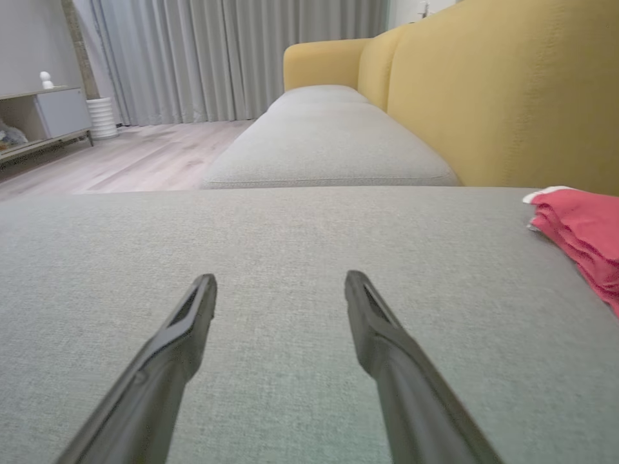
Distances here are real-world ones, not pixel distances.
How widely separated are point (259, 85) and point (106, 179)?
227.5cm

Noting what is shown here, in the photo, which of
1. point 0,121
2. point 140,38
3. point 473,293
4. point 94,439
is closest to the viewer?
point 94,439

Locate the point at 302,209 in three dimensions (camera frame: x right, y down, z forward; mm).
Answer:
(-9, -26, 378)

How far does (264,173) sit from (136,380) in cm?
62.2

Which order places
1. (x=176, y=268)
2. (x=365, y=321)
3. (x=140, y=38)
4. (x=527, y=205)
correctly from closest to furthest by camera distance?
(x=365, y=321) < (x=176, y=268) < (x=527, y=205) < (x=140, y=38)

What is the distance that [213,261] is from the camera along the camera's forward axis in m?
0.280

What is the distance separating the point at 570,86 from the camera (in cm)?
52.2

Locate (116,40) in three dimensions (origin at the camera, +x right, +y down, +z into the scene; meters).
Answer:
(-2.120, -2.113, 3.401)

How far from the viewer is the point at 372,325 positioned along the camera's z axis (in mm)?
85

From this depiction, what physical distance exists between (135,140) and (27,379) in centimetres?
329.3

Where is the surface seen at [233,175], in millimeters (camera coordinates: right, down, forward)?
(-159, -118, 663)

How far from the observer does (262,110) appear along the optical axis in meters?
3.714

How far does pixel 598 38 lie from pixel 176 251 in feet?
2.124

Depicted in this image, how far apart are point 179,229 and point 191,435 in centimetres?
22.9

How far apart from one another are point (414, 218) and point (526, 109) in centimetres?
36.2

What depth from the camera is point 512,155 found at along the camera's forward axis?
1.942 ft

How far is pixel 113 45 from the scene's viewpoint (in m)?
3.421

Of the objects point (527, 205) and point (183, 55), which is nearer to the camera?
point (527, 205)

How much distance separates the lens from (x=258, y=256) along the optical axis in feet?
0.933

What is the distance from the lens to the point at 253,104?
3694 millimetres

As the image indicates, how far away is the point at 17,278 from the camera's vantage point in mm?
264

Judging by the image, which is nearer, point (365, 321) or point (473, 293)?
point (365, 321)

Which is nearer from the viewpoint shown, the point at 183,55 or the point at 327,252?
the point at 327,252
